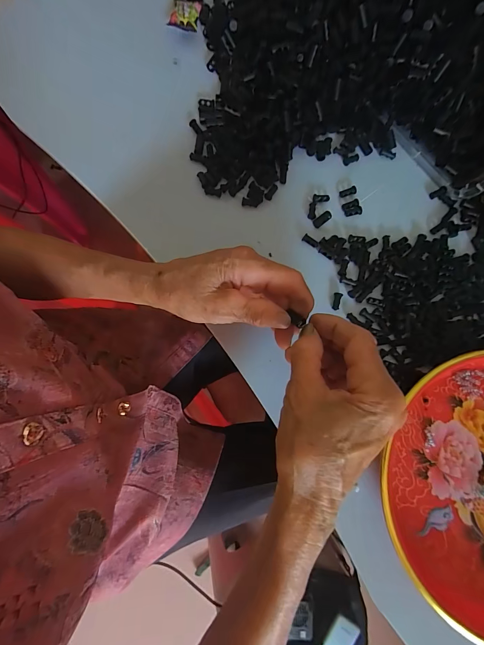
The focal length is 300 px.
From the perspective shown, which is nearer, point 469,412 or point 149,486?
point 469,412

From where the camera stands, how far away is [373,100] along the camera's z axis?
12.15 inches

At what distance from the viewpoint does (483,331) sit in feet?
0.94

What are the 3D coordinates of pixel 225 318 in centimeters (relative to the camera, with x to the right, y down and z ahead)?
(-1.2, -0.3, 22.1)

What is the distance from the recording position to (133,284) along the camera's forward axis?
0.788 feet

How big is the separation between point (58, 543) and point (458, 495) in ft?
1.02

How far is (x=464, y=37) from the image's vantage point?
0.880ft

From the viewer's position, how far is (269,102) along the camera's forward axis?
301mm

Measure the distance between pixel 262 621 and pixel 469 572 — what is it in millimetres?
199

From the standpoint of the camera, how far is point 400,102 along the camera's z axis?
0.991 feet

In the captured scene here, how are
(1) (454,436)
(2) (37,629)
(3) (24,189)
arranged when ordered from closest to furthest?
1. (2) (37,629)
2. (1) (454,436)
3. (3) (24,189)

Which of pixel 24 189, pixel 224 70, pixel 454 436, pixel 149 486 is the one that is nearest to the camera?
pixel 454 436

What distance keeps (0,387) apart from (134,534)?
10.76 inches

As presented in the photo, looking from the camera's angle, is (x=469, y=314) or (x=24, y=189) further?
(x=24, y=189)

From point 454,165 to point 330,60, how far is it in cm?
16.1

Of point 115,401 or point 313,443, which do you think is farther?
point 115,401

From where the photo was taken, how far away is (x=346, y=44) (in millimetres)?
293

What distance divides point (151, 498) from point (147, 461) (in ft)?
0.14

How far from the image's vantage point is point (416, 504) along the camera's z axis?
0.841 feet

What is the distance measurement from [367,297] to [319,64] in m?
0.23

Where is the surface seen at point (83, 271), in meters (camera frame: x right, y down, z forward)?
(-0.139, -0.045, 0.264)

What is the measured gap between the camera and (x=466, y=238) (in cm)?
30.3

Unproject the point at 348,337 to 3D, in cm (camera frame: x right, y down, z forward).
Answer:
(7.1, 1.0, 20.1)
